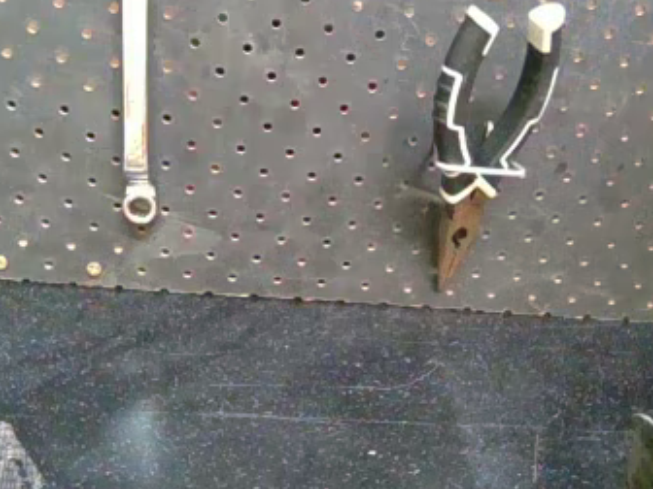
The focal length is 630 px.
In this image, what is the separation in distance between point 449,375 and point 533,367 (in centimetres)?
5.2

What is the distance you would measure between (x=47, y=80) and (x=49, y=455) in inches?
7.03

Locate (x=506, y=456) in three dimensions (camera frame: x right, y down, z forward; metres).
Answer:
(0.084, 0.100, 0.300)

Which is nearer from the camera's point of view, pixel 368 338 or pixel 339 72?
pixel 339 72

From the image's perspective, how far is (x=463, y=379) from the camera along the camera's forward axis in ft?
1.124

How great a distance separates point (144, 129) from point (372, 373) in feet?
0.570

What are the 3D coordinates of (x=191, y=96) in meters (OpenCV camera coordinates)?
(-0.069, -0.076, 0.317)

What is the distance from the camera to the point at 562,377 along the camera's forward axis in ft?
1.160

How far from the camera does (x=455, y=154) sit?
0.306 m

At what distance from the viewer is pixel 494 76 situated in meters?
0.321

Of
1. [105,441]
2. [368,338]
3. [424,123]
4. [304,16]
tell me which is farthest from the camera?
[368,338]

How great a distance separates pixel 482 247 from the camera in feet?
1.214

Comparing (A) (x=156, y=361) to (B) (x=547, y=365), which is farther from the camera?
(B) (x=547, y=365)

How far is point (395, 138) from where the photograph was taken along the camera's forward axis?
33.4 centimetres

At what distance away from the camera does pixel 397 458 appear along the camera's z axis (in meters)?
0.292

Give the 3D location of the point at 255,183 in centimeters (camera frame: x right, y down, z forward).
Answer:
(-3.9, -3.3, 34.1)

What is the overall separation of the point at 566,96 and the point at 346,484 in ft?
0.726

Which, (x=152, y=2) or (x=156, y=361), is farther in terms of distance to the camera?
(x=156, y=361)

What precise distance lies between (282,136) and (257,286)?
0.306 ft

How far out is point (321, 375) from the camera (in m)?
0.330

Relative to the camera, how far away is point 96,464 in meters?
0.266

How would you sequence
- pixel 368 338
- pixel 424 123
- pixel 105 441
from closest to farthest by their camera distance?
pixel 105 441, pixel 424 123, pixel 368 338

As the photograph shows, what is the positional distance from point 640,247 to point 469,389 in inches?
5.49
